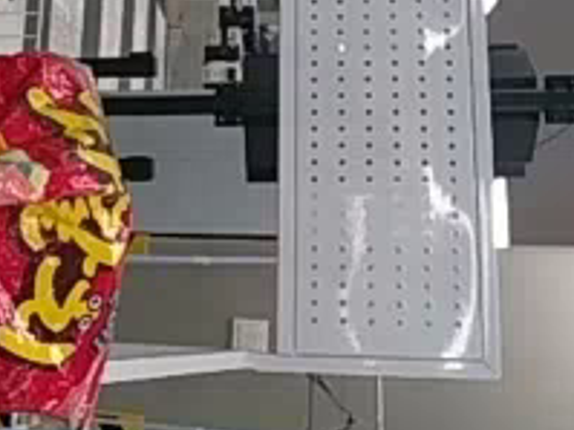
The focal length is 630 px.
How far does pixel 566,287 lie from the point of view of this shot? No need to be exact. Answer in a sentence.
The camera's distance to pixel 566,287 comes out to 224 centimetres.

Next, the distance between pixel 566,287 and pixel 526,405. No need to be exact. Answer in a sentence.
The distance from pixel 566,287 to pixel 526,405 is 41 centimetres.

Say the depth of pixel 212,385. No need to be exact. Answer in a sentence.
The depth of pixel 212,385 is 217 centimetres.

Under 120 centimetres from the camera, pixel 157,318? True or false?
false

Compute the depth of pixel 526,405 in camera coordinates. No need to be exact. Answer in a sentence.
The camera is separated from pixel 526,405 by 219 centimetres.

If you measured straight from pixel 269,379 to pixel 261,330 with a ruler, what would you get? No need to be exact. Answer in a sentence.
Between pixel 269,379 and pixel 261,330, the distance is 16 centimetres.

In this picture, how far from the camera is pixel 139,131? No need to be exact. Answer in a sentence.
The photo places pixel 139,131 at a depth of 230 centimetres.

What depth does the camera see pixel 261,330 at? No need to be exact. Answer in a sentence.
Relative to the camera, pixel 261,330 sits at a depth of 220 centimetres.

